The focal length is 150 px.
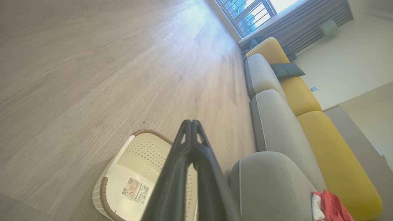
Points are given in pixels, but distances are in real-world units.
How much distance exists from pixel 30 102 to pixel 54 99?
5.6 centimetres

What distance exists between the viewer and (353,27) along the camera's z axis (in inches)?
109.84

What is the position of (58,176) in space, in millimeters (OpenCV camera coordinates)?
(-344, 178, 363)

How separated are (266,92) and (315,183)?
42.21 inches

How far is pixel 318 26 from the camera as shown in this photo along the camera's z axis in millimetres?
3083

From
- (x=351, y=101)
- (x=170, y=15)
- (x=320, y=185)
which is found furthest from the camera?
(x=351, y=101)

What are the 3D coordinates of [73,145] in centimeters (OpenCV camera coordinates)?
(-34.6, 11.3, 41.7)

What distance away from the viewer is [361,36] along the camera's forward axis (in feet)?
8.265

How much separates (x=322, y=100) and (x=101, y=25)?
2.900 metres

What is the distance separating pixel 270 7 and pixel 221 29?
4.833 ft

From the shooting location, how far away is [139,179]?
49.3 centimetres

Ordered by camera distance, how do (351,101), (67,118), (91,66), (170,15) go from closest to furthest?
(67,118), (91,66), (170,15), (351,101)

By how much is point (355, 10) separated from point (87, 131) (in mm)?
4637

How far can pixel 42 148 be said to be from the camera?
14.40 inches

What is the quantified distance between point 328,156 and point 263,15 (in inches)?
132.10

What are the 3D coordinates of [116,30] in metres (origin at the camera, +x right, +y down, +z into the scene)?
(-0.404, -0.388, 0.761)

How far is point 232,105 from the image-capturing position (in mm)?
1464

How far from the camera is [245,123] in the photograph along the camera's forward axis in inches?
58.98

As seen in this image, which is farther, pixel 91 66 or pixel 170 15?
pixel 170 15

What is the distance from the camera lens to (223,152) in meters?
0.961

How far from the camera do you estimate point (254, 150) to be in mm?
1324

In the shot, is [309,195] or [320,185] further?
[320,185]

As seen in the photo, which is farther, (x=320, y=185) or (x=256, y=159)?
(x=320, y=185)
